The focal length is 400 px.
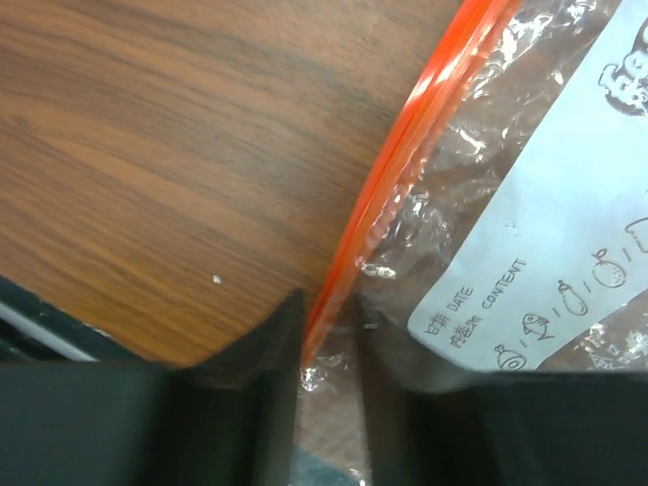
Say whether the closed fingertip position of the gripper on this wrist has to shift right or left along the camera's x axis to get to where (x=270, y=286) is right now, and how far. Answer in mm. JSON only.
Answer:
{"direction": "left", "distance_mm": 25}

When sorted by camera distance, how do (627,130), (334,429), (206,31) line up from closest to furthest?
1. (627,130)
2. (206,31)
3. (334,429)

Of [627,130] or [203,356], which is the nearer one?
[627,130]

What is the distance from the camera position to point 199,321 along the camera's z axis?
0.599 ft

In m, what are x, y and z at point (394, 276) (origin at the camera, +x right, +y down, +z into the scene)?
(0.024, 0.011, 0.156)

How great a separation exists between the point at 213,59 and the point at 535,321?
0.509ft

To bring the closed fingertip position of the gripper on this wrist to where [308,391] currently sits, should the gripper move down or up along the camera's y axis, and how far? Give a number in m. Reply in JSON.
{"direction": "down", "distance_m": 0.046}

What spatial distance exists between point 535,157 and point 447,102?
3.5 centimetres

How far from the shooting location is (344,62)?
0.139m

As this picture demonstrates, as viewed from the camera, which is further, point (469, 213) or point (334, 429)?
point (334, 429)

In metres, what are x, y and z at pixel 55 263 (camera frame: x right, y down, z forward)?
(-0.136, 0.007, 0.193)

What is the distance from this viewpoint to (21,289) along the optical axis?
0.204 metres

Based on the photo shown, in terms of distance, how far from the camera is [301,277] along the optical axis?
16.5 centimetres

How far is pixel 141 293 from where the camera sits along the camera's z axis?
0.609ft

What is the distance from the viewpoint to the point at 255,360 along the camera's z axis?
0.082 meters

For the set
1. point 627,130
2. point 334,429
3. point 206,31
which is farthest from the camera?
point 334,429

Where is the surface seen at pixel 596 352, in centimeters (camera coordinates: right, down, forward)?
(9.9, 3.9, 14.7)

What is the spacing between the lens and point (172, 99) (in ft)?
0.514

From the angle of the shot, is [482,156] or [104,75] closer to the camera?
[482,156]

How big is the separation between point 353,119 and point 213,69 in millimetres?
57

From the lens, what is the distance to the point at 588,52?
0.120 m

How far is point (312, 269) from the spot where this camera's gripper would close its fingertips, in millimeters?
18

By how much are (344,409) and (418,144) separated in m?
0.118

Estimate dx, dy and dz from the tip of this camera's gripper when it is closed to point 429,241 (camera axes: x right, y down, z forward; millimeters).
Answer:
(38, -21, 1)

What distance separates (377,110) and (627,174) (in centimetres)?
8.4

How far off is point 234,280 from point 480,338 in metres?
0.103

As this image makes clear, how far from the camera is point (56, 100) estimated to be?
6.63 inches
